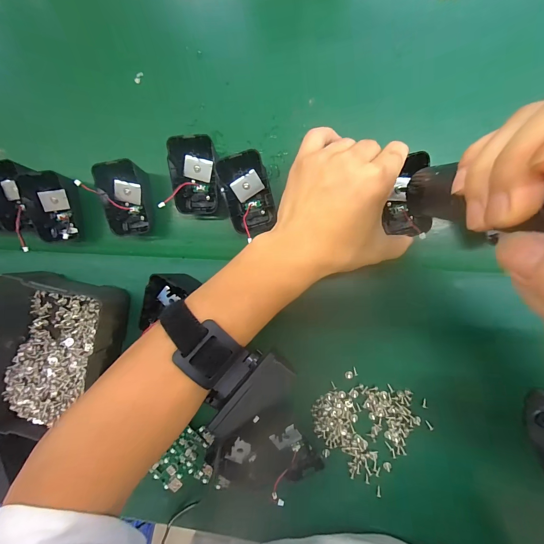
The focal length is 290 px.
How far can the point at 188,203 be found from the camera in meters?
0.296

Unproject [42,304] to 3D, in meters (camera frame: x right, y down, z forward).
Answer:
(-0.250, 0.035, 0.318)

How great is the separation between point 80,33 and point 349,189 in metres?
0.937

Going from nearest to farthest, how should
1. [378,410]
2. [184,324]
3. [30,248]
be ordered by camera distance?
[184,324] → [378,410] → [30,248]

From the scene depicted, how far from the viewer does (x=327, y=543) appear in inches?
11.02

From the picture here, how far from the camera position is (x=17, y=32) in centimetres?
62.9

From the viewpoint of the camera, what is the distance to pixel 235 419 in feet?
0.669

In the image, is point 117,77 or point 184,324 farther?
point 117,77

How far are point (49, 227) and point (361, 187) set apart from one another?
0.312 metres

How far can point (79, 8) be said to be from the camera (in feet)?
2.374

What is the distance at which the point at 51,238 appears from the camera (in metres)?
0.311

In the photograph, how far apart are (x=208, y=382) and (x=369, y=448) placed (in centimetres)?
19.6

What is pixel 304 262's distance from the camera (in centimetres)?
20.3

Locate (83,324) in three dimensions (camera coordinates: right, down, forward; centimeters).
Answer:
(-19.8, 5.6, 30.8)

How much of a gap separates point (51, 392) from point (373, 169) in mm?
357

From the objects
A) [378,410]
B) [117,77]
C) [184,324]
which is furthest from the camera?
[117,77]

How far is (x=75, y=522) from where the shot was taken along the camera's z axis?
0.152 metres

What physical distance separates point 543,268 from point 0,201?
44.3 centimetres

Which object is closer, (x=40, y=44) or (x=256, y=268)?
(x=256, y=268)

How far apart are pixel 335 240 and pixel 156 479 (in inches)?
12.66

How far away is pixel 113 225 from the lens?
0.293 meters

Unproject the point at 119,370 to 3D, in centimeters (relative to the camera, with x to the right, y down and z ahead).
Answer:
(-9.6, 6.2, 18.4)

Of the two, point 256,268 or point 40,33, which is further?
point 40,33
